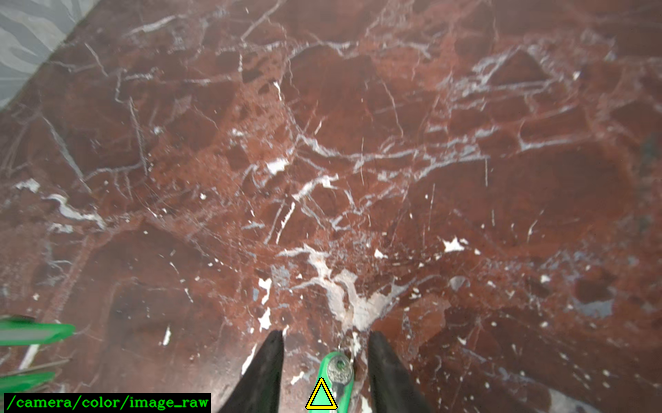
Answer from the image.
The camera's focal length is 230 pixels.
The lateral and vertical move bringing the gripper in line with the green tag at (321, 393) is 0.0 in right and 2.9 in down.
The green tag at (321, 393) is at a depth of 5.7 in.
